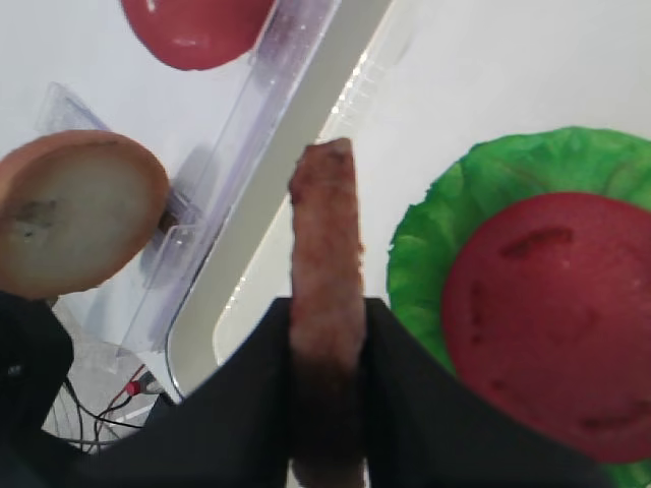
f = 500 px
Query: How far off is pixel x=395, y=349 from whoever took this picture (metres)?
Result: 0.092 metres.
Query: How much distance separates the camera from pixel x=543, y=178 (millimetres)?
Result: 179 millimetres.
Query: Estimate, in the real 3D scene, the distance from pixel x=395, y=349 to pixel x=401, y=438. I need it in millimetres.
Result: 25 millimetres.
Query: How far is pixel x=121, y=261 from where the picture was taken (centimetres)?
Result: 28.2 centimetres.
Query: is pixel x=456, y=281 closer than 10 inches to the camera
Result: Yep.
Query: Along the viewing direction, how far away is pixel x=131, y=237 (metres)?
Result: 0.277 metres.
